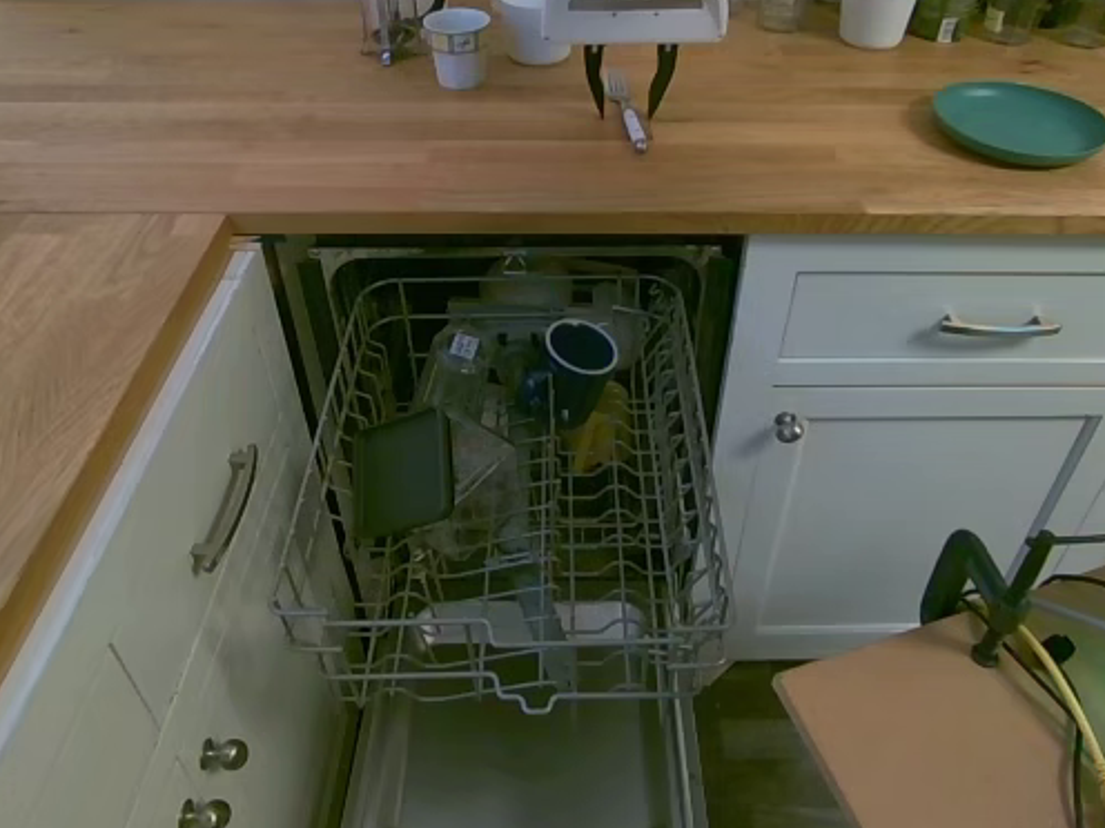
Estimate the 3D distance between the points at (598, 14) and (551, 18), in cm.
5.0
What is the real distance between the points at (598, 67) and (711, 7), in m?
0.138
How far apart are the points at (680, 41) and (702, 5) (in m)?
0.045
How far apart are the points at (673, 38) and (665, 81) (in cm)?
5.6
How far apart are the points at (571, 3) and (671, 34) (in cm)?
11.3
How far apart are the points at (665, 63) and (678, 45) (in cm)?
2.5
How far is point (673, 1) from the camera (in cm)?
91.8
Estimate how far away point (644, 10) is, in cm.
92.3
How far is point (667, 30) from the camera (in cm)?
93.8
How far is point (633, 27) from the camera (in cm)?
93.7
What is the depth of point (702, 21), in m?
0.931
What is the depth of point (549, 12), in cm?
92.5
